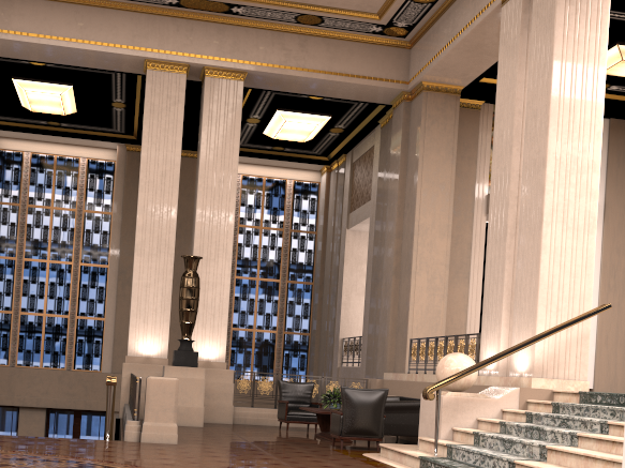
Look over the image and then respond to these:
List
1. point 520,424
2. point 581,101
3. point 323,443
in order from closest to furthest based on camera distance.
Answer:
1. point 520,424
2. point 581,101
3. point 323,443

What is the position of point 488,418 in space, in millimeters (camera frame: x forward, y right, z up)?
(10920, 2064, -2153)

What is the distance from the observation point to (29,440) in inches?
412

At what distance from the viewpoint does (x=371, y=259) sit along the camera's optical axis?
20.0m

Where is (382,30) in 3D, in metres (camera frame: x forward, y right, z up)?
(17.64, 1.25, 3.61)

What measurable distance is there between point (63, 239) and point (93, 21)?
8.09 meters

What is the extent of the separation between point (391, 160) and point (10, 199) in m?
10.3

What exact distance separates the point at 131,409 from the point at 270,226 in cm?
1214

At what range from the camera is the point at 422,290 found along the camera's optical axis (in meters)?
17.0

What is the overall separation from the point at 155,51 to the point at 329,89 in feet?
10.9

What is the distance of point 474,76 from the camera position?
17041 mm

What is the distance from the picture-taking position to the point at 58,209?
23803mm

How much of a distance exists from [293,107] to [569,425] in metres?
12.2

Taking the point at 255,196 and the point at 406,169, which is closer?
the point at 406,169

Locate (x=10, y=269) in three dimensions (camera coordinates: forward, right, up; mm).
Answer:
(23364, -7477, -876)

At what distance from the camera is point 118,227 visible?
2347 cm

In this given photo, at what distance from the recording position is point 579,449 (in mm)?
8157

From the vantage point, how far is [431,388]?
10165 mm

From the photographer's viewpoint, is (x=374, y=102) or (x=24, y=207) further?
(x=24, y=207)

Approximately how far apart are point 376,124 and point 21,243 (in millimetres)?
9412

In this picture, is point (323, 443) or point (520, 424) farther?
point (323, 443)

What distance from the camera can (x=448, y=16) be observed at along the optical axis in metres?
16.1

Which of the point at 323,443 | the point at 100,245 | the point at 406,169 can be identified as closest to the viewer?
the point at 323,443
